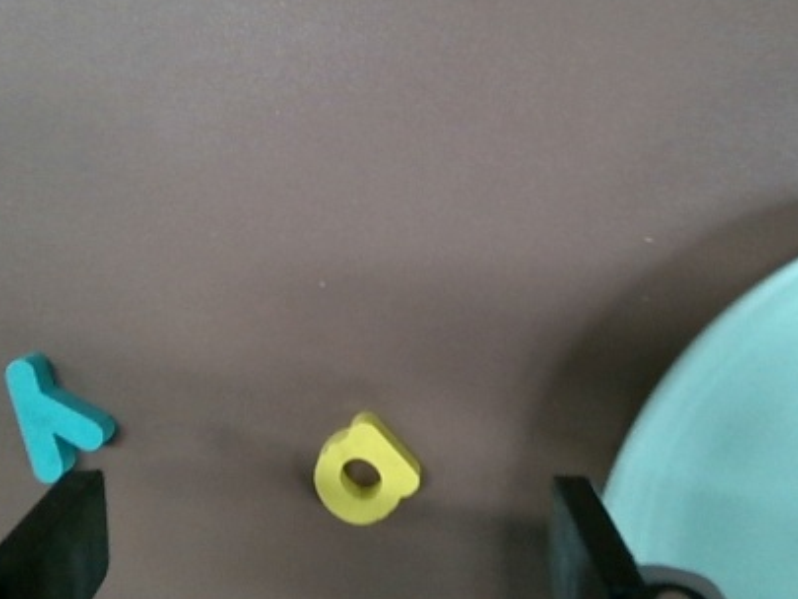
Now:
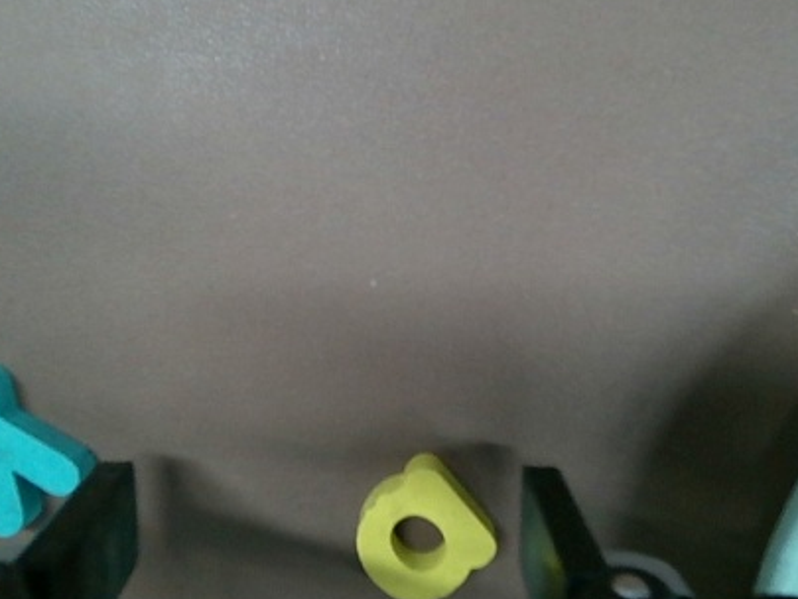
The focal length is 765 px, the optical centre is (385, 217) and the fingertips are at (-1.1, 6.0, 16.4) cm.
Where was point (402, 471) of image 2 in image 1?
[349, 425]
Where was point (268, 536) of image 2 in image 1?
[248, 475]
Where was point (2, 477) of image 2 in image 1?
[45, 438]
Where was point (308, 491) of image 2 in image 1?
[278, 441]
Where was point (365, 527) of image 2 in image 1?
[320, 468]
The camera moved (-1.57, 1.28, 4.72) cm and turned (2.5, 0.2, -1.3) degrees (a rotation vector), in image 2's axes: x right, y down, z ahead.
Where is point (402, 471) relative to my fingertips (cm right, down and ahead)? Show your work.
Same point in image 1: (349, 425)
Lens distortion: small
Corrected for the turn = (349, 425) rotated by (-2.5, -0.2, 1.3) degrees = (341, 460)
Shift in x = 341 - 402 = -61 px
Pixels from centre = 341 - 385 = -44 px
Depth = (focal length × move right - pixels from centre × move ahead) / shift = (765 × (-1.57) - (-44) × 4.72) / (-61) = (-1201.05 - (-207.68)) / (-61) = -993.37 / (-61) = 16.3 cm
Right of the camera = (x - centre x) × depth / focal length = (402 - 385) × 16.3 / 765 = 0.4 cm
Down from the camera = (y - centre y) × depth / focal length = (471 - 217) × 16.3 / 765 = 5.4 cm
From the fingertips = (right, down, depth) - fingertips = (0.4, 5.4, 16.3) - (-1.1, 6.0, 16.4) = (1.5, -0.6, -0.1) cm
Between the fingers? yes
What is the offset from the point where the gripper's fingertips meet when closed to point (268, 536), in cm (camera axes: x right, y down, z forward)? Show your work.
Same point in image 1: (248, 475)
Lens distortion: small
Corrected for the turn = (248, 475) rotated by (-2.5, -0.2, 1.3) degrees = (237, 510)
Shift in x = 237 - 268 = -31 px
Pixels from centre = 237 - 385 = -148 px
Depth = (focal length × move right - pixels from centre × move ahead) / shift = (765 × (-1.57) - (-148) × 4.72) / (-31) = (-1201.05 - (-698.56)) / (-31) = -502.49 / (-31) = 16.2 cm
Right of the camera = (x - centre x) × depth / focal length = (268 - 385) × 16.2 / 765 = -2.5 cm
Down from the camera = (y - centre y) × depth / focal length = (536 - 217) × 16.2 / 765 = 6.8 cm
From the fingertips = (right, down, depth) - fingertips = (-2.5, 6.8, 16.2) - (-1.1, 6.0, 16.4) = (-1.4, 0.8, -0.2) cm
Between the fingers? yes
